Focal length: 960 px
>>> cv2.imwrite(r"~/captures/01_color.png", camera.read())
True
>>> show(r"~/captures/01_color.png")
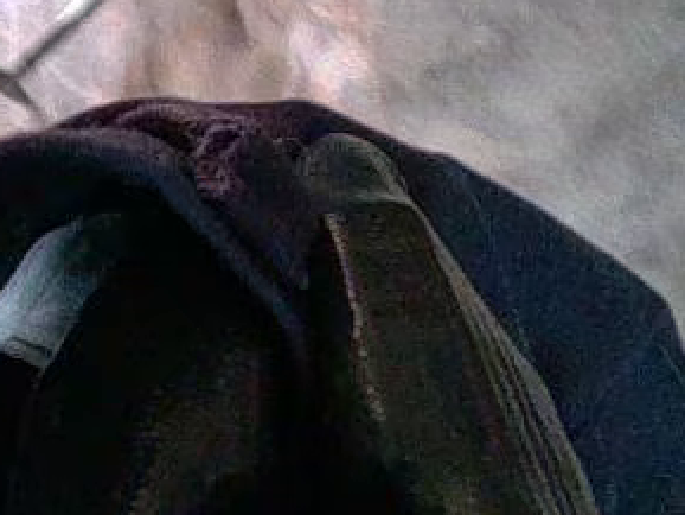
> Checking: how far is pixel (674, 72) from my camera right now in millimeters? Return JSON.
{"result_mm": 823}
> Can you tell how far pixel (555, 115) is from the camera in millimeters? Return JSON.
{"result_mm": 857}
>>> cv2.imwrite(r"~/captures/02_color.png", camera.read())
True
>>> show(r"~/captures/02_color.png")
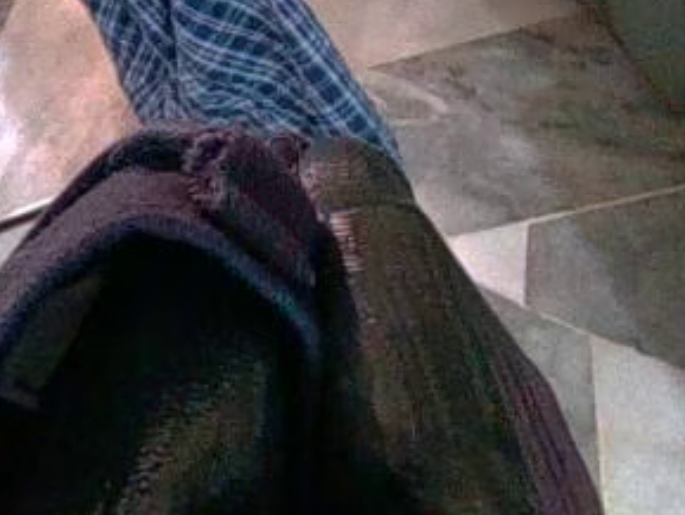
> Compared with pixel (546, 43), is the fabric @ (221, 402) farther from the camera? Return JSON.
{"result": false}
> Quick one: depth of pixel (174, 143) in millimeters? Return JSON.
{"result_mm": 70}
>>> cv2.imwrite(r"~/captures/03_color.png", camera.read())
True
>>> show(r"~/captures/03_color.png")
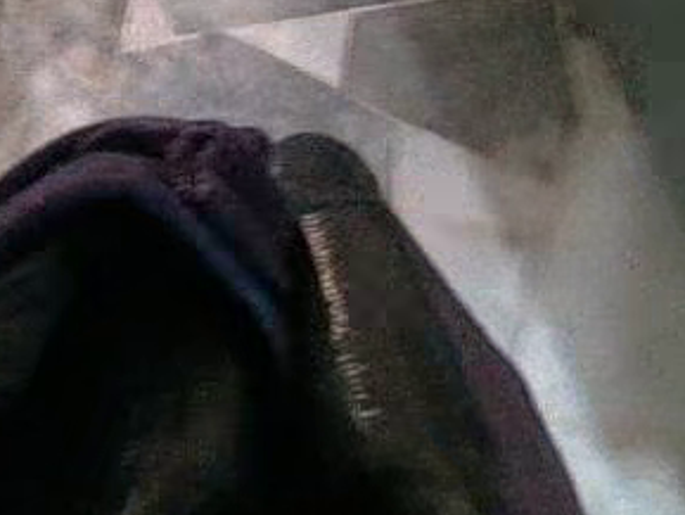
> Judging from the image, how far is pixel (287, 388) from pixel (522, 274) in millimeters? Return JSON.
{"result_mm": 843}
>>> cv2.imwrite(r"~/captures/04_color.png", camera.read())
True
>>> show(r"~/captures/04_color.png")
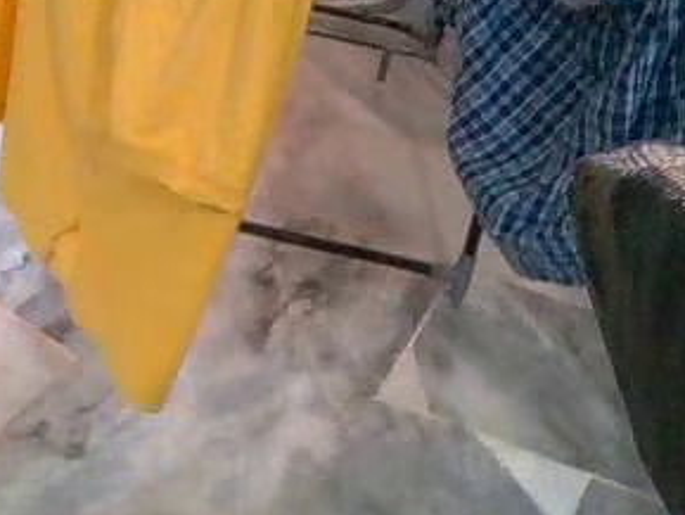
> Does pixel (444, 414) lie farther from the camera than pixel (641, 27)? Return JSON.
{"result": true}
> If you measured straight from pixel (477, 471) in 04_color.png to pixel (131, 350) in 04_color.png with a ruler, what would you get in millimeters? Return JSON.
{"result_mm": 477}
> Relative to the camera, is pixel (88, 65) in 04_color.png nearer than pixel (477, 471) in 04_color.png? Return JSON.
{"result": true}
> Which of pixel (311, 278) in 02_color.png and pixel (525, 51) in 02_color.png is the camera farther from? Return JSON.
{"result": "pixel (525, 51) in 02_color.png"}
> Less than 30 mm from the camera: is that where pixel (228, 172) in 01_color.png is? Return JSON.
{"result": false}
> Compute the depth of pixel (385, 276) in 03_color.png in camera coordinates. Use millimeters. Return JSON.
{"result_mm": 70}
